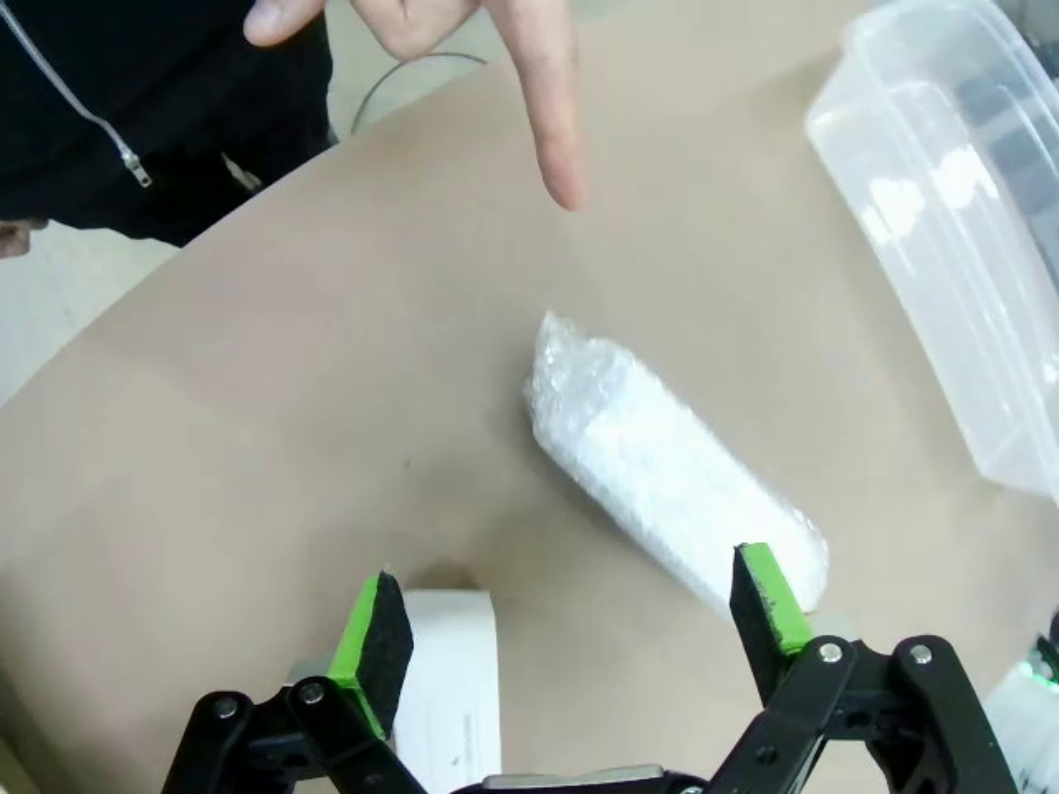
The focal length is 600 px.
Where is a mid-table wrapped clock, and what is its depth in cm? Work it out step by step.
Position in the image: (672, 472)
Endpoints: (619, 525), (709, 430)
Span in the image = √((709 − 619)² + (525 − 430)²) = 131 px
Physical span ≈ 5.6 cm
Depth = focal length × physical span ÷ span in the image = 600 × 5.6 ÷ 131 = 25.6 cm
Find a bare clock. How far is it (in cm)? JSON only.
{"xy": [445, 687], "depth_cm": 23.8}
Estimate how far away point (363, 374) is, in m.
0.31
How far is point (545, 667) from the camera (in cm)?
31.2
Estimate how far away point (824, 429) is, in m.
0.33
